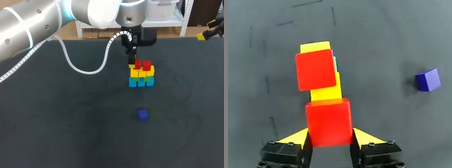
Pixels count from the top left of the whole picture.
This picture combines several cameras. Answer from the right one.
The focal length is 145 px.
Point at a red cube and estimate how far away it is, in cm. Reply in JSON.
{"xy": [328, 122], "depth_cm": 9.6}
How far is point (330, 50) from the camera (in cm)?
11.3
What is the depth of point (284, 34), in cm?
24.0
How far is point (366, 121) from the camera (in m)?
0.222
